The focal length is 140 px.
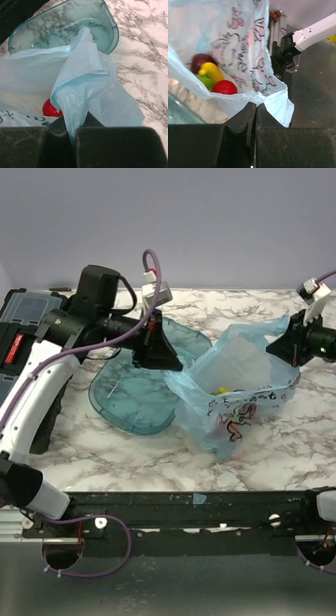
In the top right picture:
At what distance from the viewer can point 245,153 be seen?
0.202 ft

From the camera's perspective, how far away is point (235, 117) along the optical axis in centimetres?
9.1

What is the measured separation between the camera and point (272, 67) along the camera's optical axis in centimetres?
60.3

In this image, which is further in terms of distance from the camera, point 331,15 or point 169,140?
point 331,15

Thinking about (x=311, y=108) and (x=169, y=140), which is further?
(x=311, y=108)

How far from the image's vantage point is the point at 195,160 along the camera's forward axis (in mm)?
29

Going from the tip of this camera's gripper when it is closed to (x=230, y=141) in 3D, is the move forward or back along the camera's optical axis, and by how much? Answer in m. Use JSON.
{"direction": "back", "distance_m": 0.105}

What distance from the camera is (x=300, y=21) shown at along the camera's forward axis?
0.78 metres

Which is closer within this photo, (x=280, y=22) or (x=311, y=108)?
(x=311, y=108)

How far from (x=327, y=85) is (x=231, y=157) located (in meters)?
0.79

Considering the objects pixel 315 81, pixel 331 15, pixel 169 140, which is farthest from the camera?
pixel 315 81

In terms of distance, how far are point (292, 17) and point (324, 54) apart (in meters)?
0.30

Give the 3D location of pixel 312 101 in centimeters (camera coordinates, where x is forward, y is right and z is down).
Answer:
(64.2, 29.4, 8.4)

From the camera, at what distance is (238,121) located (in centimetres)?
8.5

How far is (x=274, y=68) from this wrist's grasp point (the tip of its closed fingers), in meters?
0.47

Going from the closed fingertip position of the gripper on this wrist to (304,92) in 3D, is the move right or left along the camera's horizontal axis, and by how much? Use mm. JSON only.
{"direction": "right", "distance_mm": 248}

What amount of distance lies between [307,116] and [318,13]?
1.793ft

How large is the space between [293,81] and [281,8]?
1.323 ft

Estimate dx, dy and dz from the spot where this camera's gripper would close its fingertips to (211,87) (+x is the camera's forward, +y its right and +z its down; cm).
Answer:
(22.8, -11.3, -1.1)

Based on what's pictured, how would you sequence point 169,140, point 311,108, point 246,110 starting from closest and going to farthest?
point 169,140
point 246,110
point 311,108

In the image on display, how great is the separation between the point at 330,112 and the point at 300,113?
19.8 centimetres

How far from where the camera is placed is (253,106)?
0.12 metres

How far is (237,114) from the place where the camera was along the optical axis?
97 mm

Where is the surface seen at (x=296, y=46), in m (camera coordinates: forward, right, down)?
(0.488, 0.164, -0.135)

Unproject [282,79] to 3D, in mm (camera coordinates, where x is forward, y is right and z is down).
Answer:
(615, 141, -21)

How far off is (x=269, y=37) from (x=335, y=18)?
12.65 inches

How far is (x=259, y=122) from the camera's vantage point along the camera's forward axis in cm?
8.3
